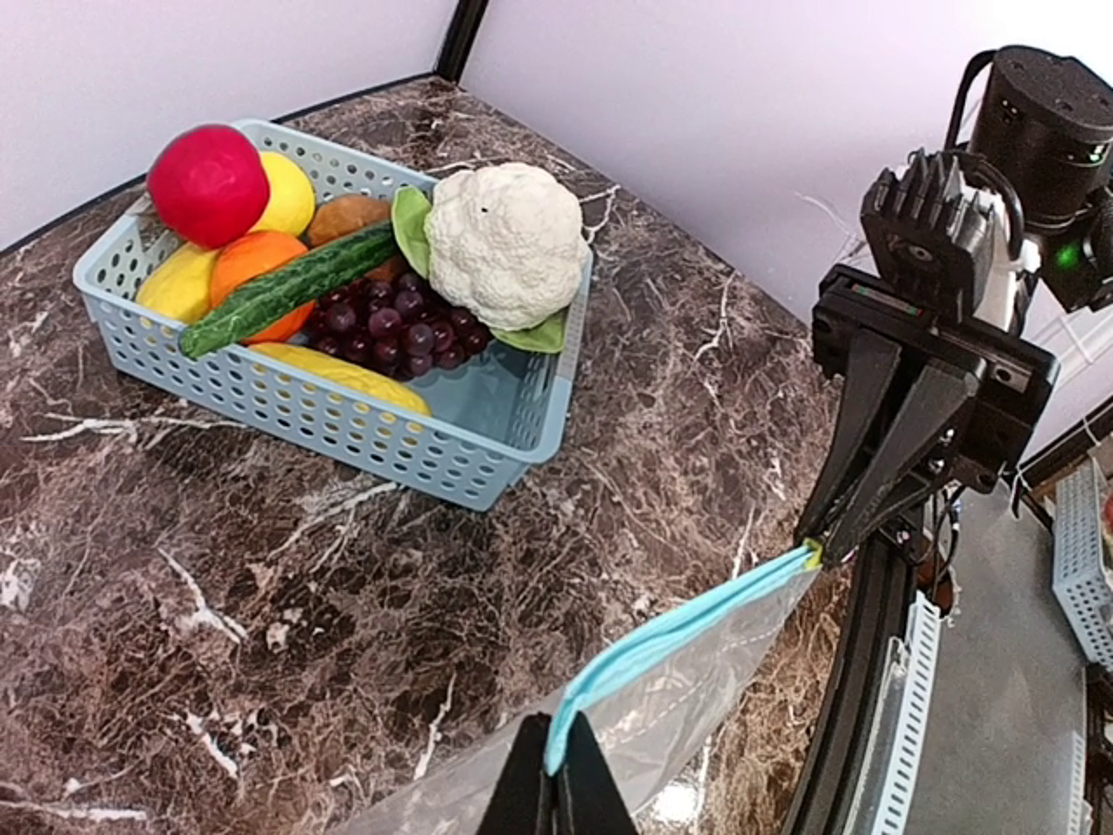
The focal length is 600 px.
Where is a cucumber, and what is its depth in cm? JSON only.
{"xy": [334, 265], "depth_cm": 32.8}
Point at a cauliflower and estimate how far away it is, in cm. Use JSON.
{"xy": [505, 225], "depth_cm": 33.8}
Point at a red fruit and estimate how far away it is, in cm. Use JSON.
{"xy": [206, 181], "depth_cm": 28.0}
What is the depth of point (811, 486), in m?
0.504
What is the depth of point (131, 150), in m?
0.410
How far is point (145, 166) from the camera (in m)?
0.435
